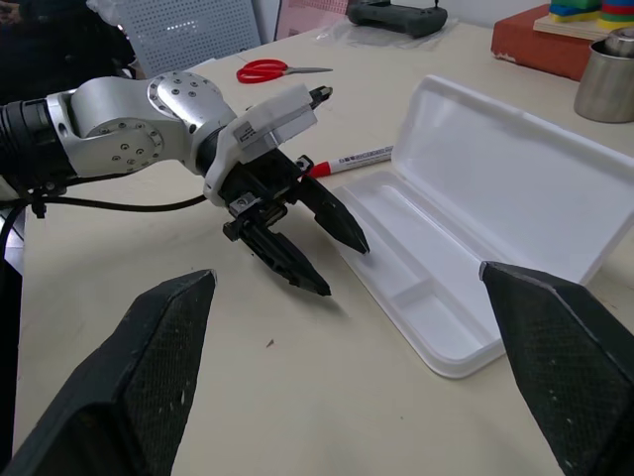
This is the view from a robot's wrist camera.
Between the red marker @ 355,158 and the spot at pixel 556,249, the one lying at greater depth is the red marker @ 355,158.
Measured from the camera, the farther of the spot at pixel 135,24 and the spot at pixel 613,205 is the spot at pixel 135,24.
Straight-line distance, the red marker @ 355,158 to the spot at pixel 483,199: 15.1 cm.
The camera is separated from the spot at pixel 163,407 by 6.9 cm.
